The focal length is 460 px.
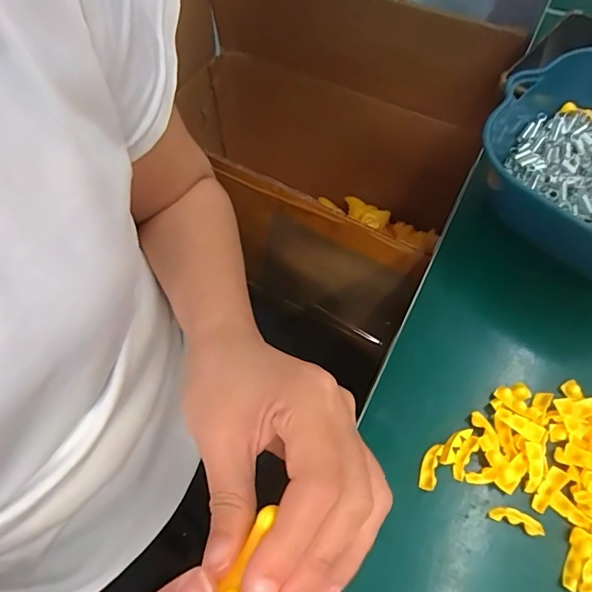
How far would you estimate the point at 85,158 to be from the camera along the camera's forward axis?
0.688 ft

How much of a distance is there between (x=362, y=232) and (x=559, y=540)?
0.27 metres

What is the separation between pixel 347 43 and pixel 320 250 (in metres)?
0.39

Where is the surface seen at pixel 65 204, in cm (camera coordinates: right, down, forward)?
(-10.0, -4.0, 20.2)

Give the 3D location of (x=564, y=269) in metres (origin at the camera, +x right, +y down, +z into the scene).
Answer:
(0.207, -0.020, 0.357)

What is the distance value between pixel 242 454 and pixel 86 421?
13.6 centimetres

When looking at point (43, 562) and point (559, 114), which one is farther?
point (559, 114)

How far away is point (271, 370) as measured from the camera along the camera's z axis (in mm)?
192

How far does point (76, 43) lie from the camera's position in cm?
19.1

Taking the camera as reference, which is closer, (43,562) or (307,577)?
(307,577)

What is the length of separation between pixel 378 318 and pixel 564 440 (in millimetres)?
230

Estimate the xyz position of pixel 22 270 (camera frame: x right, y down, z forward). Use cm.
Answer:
(-11.4, -1.1, 19.3)

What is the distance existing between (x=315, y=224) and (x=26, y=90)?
0.31m

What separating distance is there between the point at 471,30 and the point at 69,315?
1.858 feet

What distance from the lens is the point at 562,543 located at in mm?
272

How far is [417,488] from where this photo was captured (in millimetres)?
288

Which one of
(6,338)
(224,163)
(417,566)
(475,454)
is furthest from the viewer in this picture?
(224,163)

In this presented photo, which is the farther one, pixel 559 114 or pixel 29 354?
pixel 559 114

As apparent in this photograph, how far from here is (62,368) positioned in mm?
225

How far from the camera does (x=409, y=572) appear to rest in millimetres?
267

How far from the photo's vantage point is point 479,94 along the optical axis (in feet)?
2.06

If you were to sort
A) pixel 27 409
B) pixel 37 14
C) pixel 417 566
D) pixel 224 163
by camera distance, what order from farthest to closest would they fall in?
pixel 224 163 → pixel 417 566 → pixel 27 409 → pixel 37 14

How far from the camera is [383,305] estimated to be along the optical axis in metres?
0.48
